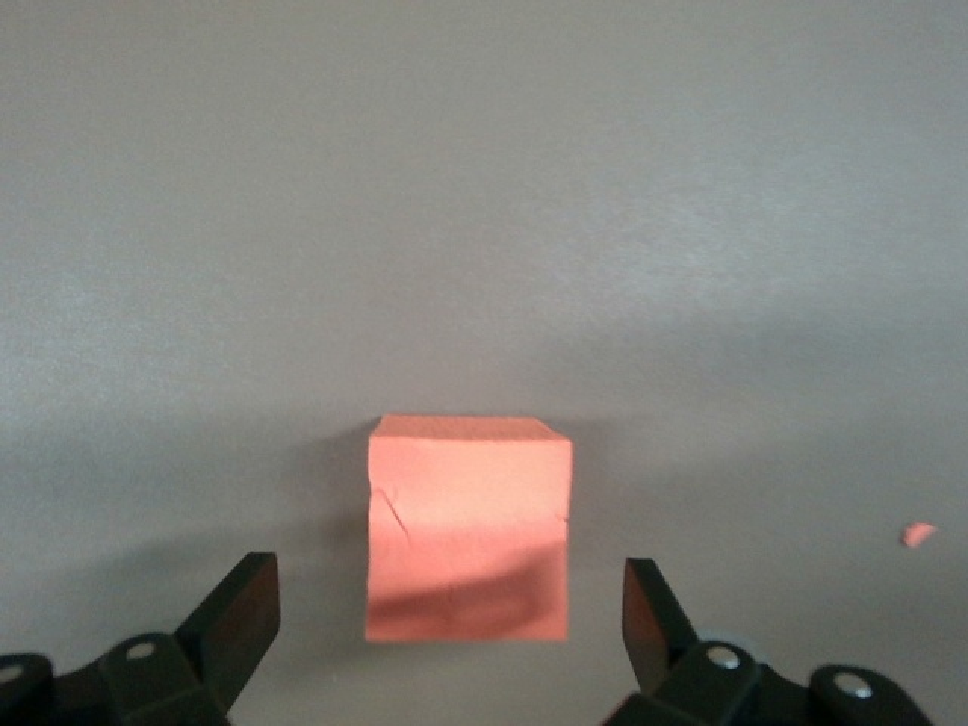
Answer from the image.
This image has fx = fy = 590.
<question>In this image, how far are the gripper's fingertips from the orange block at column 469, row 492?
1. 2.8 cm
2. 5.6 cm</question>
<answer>1</answer>
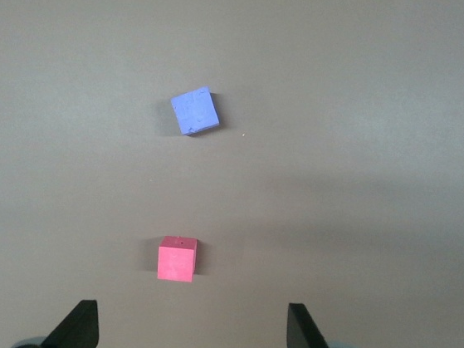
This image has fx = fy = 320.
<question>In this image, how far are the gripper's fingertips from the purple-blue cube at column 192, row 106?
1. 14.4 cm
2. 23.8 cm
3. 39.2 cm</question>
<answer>3</answer>
